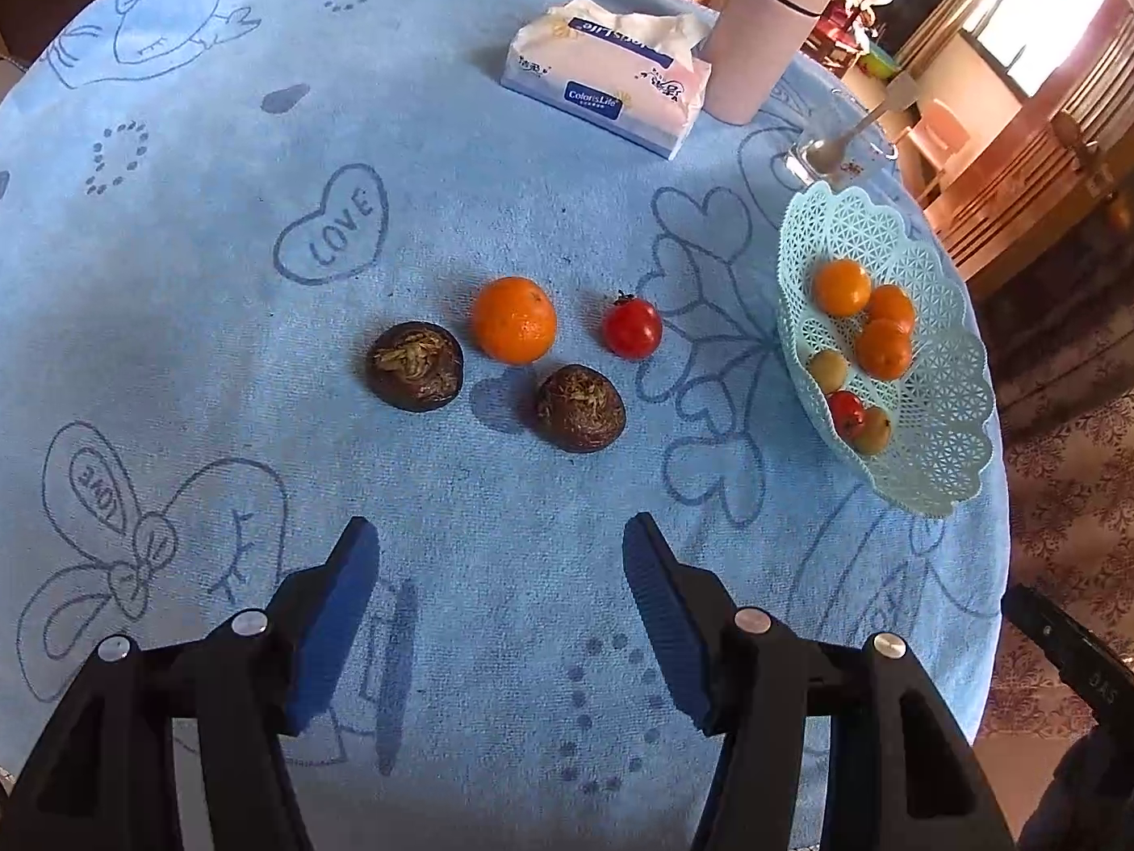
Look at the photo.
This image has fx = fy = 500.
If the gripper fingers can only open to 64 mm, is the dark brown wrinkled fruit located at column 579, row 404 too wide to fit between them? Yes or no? no
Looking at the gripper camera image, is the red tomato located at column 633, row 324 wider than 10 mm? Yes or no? yes
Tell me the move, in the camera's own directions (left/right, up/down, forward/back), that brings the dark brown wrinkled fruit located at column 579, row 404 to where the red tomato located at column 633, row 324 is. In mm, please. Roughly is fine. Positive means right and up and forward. (29, 37, 18)
